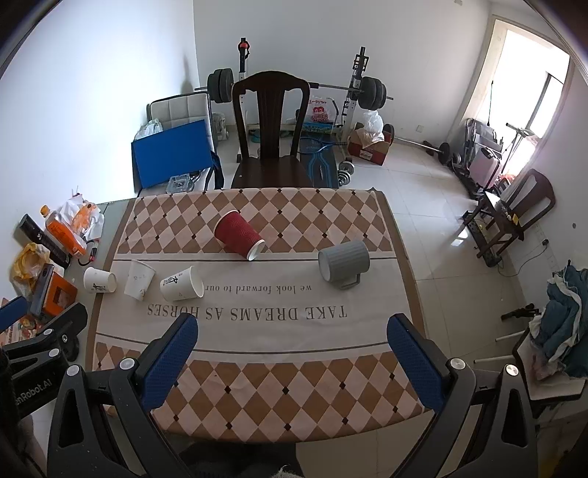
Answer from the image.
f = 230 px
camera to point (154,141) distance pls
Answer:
It's roughly 99.1 centimeters from the lens.
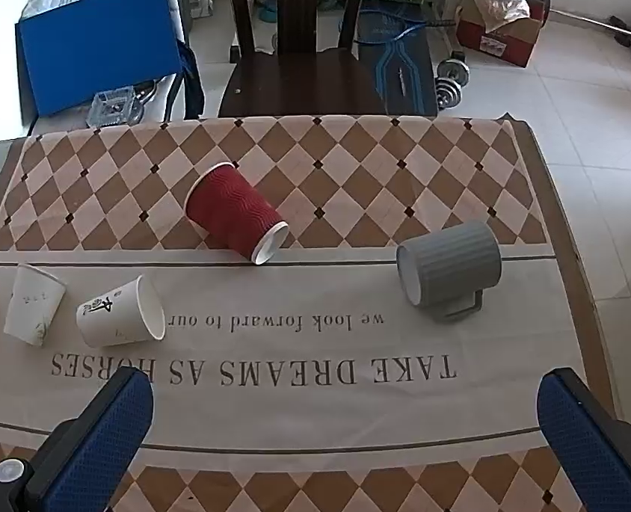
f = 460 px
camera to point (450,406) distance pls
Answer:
It's roughly 48.8 centimeters from the lens.
